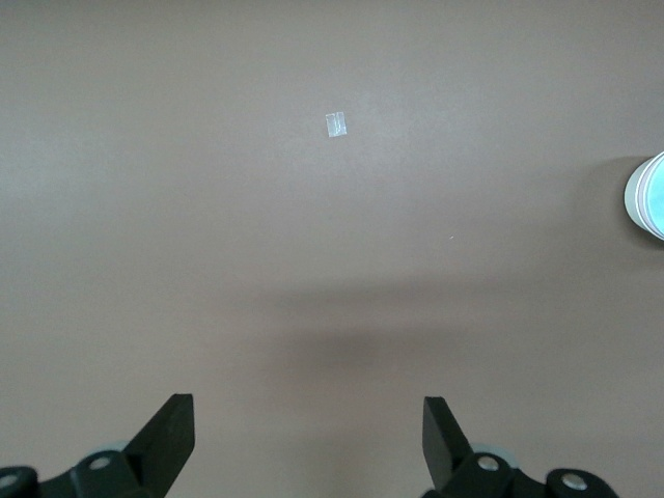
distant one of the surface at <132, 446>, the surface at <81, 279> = The surface at <81, 279>
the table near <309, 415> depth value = 607 mm
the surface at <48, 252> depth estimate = 612 mm
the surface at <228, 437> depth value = 628 mm
